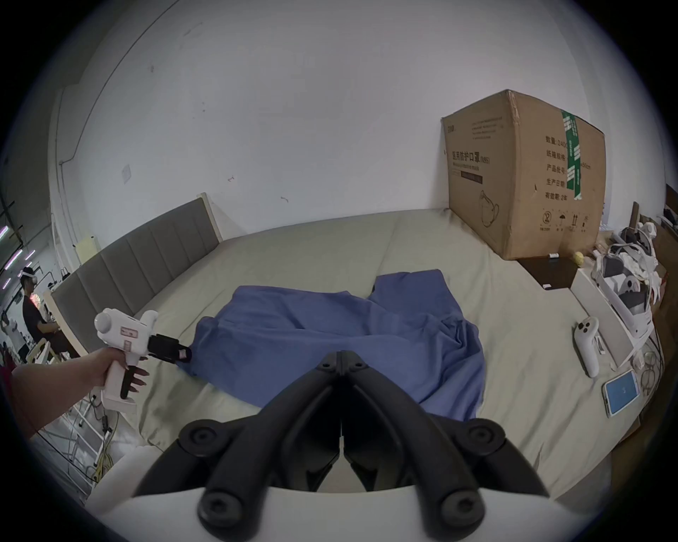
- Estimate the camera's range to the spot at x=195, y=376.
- 32.5 centimeters
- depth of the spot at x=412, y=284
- 44.8 centimeters
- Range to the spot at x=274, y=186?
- 107.4 centimeters
